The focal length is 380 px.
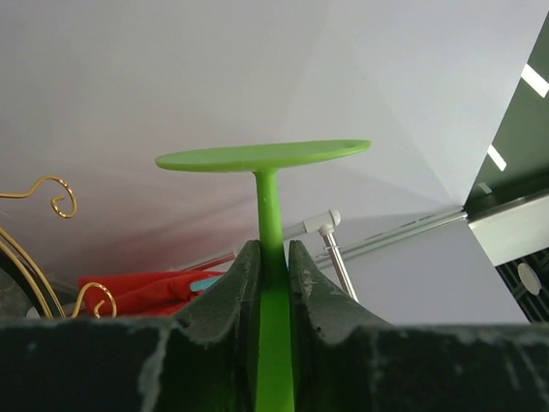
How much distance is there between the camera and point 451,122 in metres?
0.69

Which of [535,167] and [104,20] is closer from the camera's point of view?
[104,20]

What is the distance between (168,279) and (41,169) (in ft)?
0.75

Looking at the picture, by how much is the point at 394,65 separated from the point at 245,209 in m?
0.36

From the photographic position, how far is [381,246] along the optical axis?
104.2cm

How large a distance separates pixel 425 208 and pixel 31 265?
0.88 m

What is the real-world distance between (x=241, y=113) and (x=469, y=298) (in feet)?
2.50

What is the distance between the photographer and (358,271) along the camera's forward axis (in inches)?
40.53

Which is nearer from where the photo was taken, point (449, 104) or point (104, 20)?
point (104, 20)

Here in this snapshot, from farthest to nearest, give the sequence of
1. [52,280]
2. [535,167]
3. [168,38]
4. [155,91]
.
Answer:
[535,167]
[52,280]
[155,91]
[168,38]

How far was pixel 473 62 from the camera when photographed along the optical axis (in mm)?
575

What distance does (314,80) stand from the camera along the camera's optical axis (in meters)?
0.52

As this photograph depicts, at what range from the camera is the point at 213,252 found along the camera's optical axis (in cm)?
81.7

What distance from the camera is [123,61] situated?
0.42 metres

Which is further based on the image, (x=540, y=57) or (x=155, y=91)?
(x=540, y=57)

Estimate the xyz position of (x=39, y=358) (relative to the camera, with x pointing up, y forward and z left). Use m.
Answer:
(-0.013, 0.032, 0.020)

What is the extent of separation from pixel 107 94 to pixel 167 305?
0.28 m

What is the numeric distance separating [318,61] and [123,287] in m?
0.43

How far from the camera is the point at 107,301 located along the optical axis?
1.834 feet

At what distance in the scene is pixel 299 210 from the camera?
0.79 m

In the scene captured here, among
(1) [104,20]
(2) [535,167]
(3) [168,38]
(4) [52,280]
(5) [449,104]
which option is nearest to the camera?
(1) [104,20]

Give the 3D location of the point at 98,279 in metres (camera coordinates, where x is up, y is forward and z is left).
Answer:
(-0.115, 0.594, 0.275)

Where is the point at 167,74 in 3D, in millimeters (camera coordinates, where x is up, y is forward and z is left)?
(158, 449, 129)
